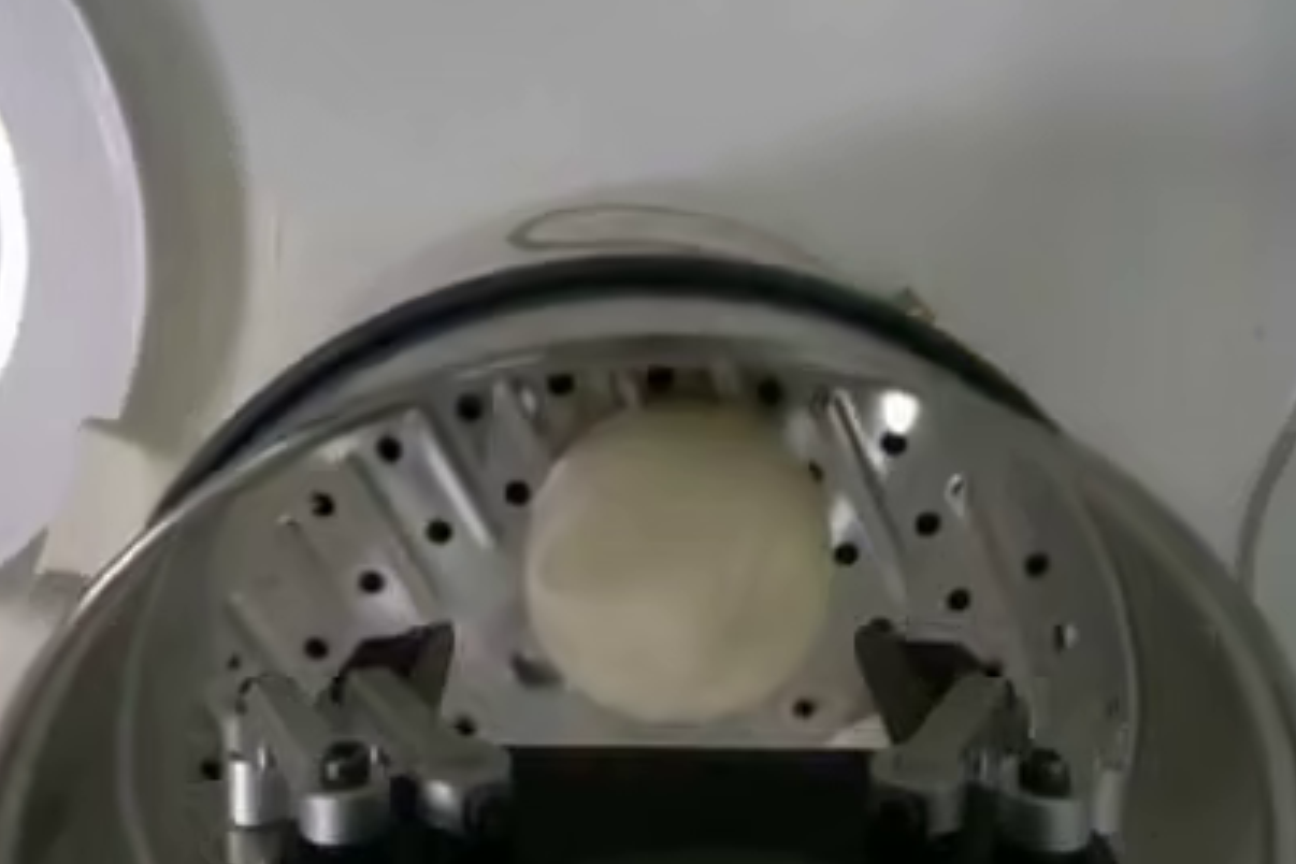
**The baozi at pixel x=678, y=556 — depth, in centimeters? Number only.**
23.0

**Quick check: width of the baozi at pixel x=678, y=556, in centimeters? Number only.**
7.0

